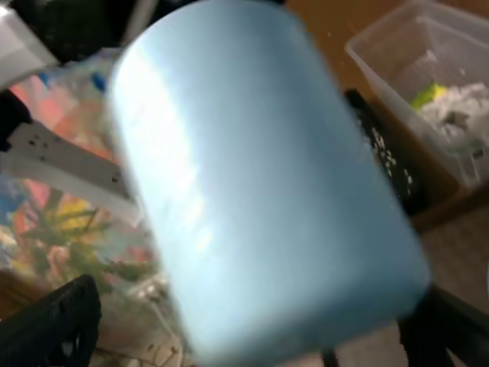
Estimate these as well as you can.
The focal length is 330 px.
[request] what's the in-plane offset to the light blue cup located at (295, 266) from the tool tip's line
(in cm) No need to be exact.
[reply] right 1cm, up 3cm
